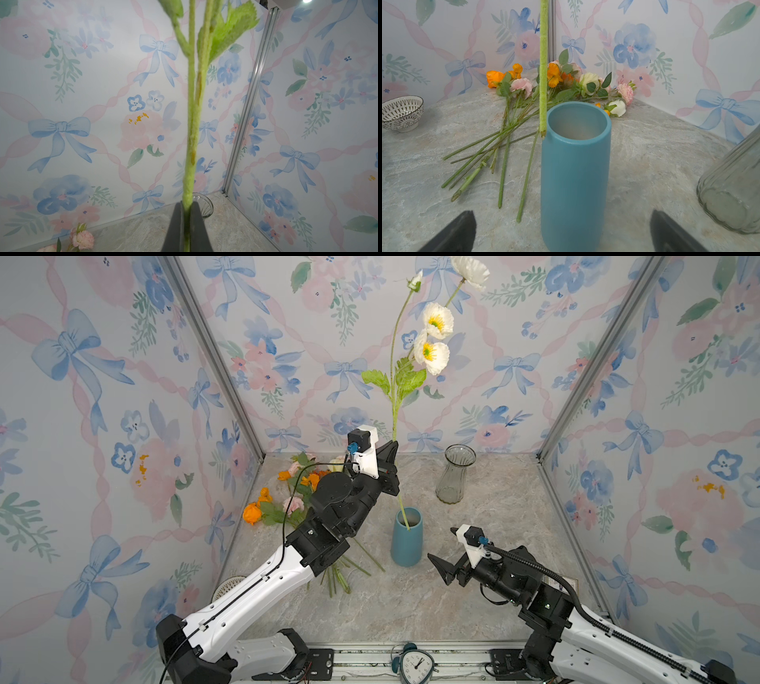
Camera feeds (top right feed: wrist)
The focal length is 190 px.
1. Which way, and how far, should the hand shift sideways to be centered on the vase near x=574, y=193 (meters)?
right: 0.015 m
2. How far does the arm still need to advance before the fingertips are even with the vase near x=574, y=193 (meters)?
0.081 m
